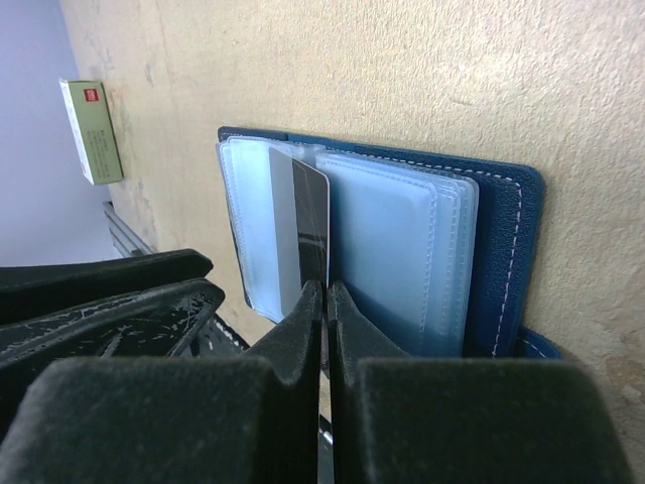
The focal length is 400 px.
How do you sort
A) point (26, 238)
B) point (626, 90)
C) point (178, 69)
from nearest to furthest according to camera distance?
point (626, 90) → point (178, 69) → point (26, 238)

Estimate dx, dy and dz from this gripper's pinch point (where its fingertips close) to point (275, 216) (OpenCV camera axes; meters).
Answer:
(-0.022, -0.029, 0.021)

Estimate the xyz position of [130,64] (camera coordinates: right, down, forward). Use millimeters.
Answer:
(-162, -150, 320)

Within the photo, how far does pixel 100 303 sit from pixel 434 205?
11.0 centimetres

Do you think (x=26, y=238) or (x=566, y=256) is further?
(x=26, y=238)

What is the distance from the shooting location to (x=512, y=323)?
0.10 metres

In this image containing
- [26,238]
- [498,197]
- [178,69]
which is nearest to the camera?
[498,197]

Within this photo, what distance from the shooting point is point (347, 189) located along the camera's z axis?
126 millimetres

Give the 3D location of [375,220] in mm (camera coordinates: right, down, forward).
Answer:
(14, -8, 120)

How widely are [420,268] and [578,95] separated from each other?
0.05 metres

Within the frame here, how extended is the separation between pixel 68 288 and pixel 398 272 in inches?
4.61

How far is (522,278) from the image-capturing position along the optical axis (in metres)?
0.09

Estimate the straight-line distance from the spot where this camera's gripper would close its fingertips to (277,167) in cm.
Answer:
5.2

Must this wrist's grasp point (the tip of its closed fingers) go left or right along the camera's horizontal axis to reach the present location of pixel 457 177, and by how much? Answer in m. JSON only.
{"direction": "right", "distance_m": 0.033}

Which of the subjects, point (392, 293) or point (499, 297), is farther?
point (392, 293)

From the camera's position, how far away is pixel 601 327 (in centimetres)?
8.5

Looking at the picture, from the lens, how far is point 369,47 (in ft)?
0.38

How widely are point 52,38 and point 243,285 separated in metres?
0.53

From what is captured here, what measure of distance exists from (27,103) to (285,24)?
22.61 inches

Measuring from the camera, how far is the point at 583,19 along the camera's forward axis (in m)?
0.07

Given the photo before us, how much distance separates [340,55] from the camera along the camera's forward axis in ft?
0.41

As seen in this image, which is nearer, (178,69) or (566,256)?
(566,256)

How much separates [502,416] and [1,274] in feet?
0.55

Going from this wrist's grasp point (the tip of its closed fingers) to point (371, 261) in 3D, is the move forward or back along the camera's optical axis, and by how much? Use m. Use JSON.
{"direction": "back", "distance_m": 0.022}

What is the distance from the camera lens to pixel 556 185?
0.09 meters

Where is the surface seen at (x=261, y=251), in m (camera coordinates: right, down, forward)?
(-0.033, 0.002, 0.194)

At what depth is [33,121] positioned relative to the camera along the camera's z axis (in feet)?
1.80
